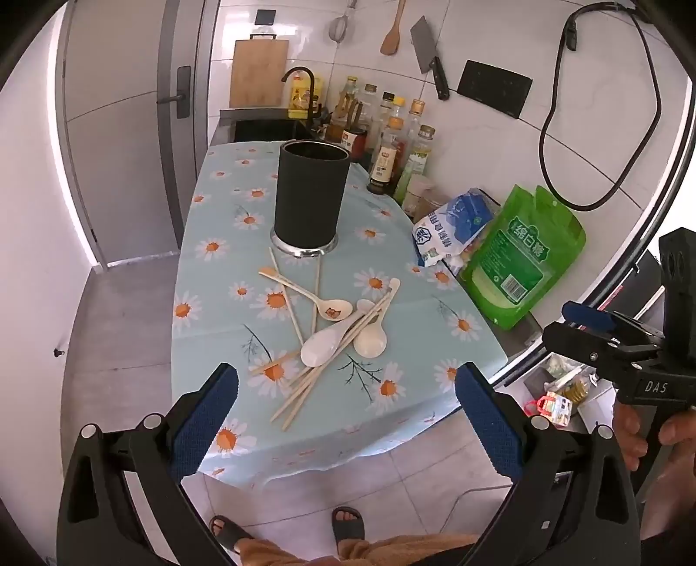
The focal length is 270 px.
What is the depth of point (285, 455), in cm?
25.7
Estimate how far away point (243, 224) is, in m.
0.463
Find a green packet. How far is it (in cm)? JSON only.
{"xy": [535, 238], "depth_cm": 33.8}
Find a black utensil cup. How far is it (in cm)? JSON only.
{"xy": [312, 170], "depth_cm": 33.3}
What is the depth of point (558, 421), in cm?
105.8
